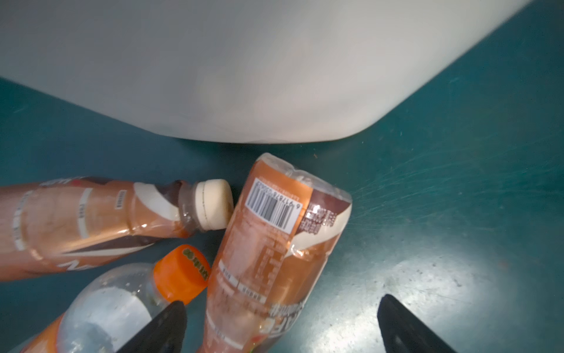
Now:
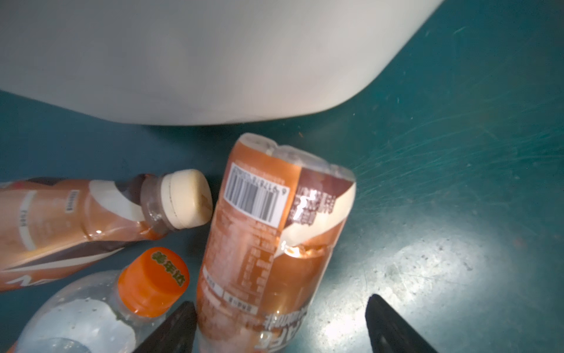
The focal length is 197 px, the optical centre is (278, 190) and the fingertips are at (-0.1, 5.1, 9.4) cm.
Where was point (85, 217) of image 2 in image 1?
[131, 214]
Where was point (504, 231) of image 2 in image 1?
[490, 253]
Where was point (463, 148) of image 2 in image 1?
[456, 178]
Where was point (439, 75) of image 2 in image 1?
[437, 115]
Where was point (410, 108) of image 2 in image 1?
[411, 141]
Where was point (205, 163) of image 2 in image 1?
[229, 174]
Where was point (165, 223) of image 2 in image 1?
[196, 224]
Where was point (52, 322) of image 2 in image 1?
[96, 302]
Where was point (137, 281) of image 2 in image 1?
[170, 272]
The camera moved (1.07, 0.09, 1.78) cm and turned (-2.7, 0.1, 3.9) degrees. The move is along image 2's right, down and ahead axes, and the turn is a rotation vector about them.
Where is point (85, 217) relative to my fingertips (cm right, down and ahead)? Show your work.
Match in image 1: (131, 214)
Lens distortion: small
With the camera's turn undone = (131, 214) rotated by (2.7, -0.1, -3.9) degrees = (133, 215)
Parallax in x = 133 - 85 = 48 px
Pixels from centre = 133 - 278 = -145 px
Depth = (focal length · move right - pixels from centre · move ahead) / parallax = (197 · 1.07 - (-145) · 1.78) / 48 = (210.79 - (-258.1)) / 48 = 468.89 / 48 = 9.8 cm
Right of the camera = (x - centre x) · depth / focal length = (85 - 278) · 9.8 / 197 = -9.6 cm
Down from the camera = (y - centre y) · depth / focal length = (217 - 190) · 9.8 / 197 = 1.3 cm
Offset = (right, down, depth) - fingertips = (-9.6, 1.3, 9.8) - (-0.1, 5.1, 9.4) = (-9.5, -3.8, 0.4) cm
Would the fingertips close on that exact spot? no
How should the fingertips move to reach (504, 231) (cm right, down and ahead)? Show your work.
Match in image 1: (490, 253)
Lens distortion: small
With the camera's turn undone = (490, 253) rotated by (2.7, -0.1, -3.9) degrees = (490, 229)
Parallax in x = 490 - 504 = -14 px
Pixels from centre = 490 - 278 = 212 px
Depth = (focal length · move right - pixels from centre · move ahead) / parallax = (197 · 1.07 - 212 · 1.78) / (-14) = (210.79 - 377.36) / (-14) = -166.57 / (-14) = 11.9 cm
Right of the camera ≈ 13.7 cm
Down from the camera ≈ 2.2 cm
Offset = (right, down, depth) - fingertips = (13.7, 2.2, 11.9) - (-0.1, 5.1, 9.4) = (13.8, -2.9, 2.5) cm
Would the fingertips close on that exact spot? no
